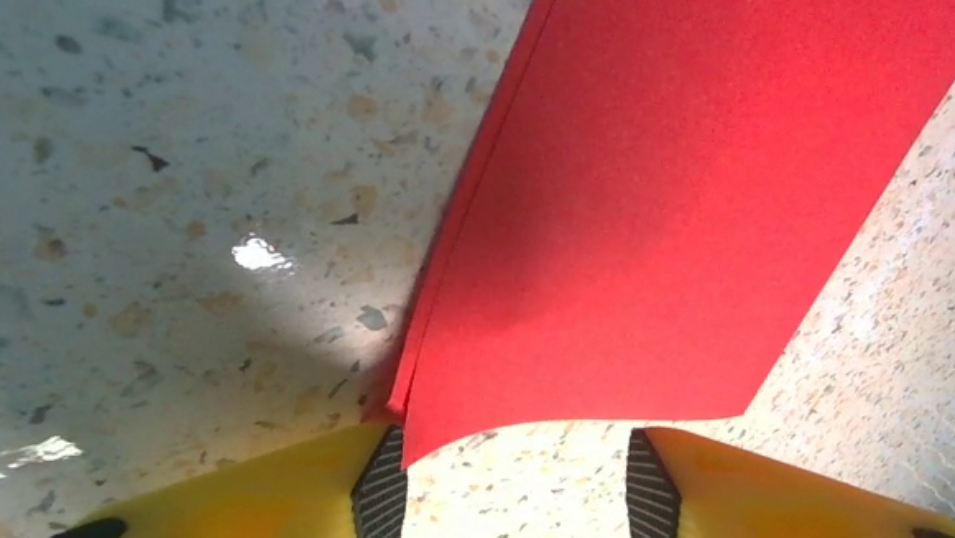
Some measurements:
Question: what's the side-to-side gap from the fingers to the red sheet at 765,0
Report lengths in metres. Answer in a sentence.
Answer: The lateral move that lines the hand up with the red sheet at 765,0 is 0.034 m to the right.

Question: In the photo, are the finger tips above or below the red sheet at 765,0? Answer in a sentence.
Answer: In the photo, the finger tips are below the red sheet at 765,0.

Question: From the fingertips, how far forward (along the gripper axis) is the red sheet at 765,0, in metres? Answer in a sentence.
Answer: The forward distance from the fingertips along the gripper's axis to the red sheet at 765,0 is 0.026 m.

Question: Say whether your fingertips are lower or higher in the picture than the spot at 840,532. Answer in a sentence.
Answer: In the picture, the fingertips appear higher than the spot at 840,532.

